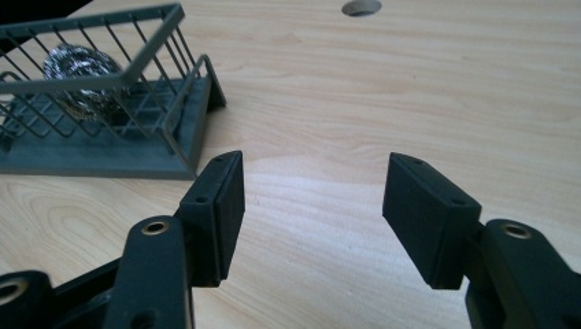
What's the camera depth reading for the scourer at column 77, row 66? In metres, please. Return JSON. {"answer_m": 0.210}
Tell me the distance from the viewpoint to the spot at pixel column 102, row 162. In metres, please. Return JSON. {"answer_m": 0.259}
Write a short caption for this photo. An open robot gripper hovers over a pale wooden table near a grey-green rack with a metal scourer in it.
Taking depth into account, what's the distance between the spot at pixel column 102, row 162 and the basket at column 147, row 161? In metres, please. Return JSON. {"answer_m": 0.046}
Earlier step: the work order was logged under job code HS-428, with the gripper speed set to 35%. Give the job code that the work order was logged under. HS-428
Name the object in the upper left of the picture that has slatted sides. It is a grey-green basket-like rack.
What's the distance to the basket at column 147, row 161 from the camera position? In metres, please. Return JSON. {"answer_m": 0.249}
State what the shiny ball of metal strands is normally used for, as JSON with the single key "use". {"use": "scrubbing dirty pots and pans"}
